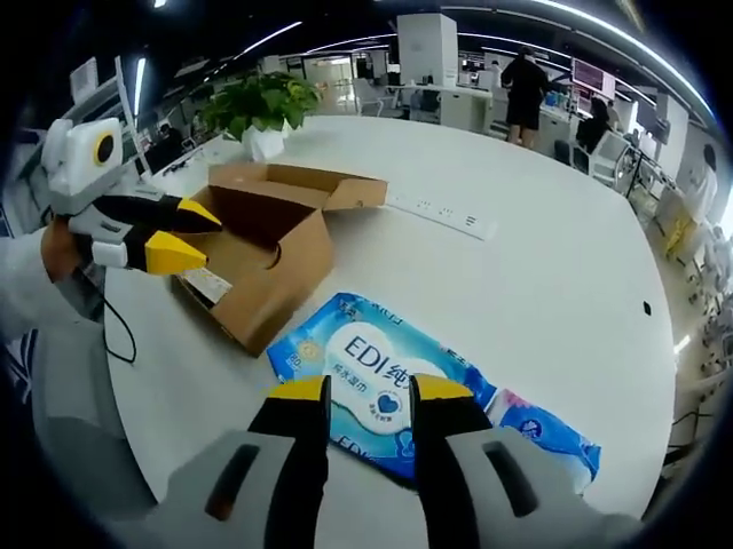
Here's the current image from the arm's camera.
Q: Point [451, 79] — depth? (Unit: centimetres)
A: About 263.0 centimetres
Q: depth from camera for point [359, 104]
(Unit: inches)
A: About 101.2 inches
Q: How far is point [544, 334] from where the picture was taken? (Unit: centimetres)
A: About 21.3 centimetres
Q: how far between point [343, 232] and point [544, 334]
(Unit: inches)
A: About 12.1 inches
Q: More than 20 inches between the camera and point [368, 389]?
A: Nope
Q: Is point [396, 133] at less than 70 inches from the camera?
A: Yep
